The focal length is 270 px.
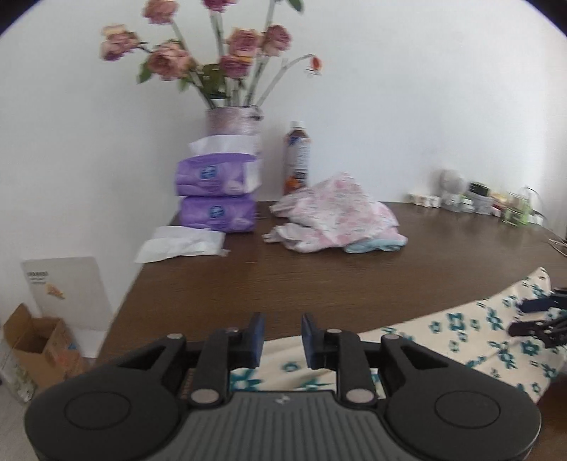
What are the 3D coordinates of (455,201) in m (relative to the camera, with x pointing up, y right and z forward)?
(0.158, 0.497, 0.635)

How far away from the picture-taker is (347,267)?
0.321 metres

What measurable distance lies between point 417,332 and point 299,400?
0.676 ft

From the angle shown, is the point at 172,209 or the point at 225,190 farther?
the point at 172,209

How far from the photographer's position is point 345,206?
16.72 inches

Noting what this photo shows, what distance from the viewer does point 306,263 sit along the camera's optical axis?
0.326 metres

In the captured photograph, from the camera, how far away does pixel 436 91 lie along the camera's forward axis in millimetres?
565

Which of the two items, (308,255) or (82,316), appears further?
(82,316)

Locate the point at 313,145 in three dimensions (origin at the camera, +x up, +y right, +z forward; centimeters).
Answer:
(29.0, 7.9, 64.7)

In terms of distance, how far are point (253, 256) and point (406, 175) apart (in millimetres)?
597

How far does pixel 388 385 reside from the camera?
7.6 centimetres

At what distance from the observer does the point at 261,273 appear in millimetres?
304

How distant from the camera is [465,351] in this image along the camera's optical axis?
193 millimetres

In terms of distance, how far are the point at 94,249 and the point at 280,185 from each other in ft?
2.197

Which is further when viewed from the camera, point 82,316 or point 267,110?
point 82,316

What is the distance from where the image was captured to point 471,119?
23.78 inches

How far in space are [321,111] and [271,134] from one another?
14.2 cm

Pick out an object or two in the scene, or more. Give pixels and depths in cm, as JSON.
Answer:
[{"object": "cloth", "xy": [461, 340], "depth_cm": 20.6}]
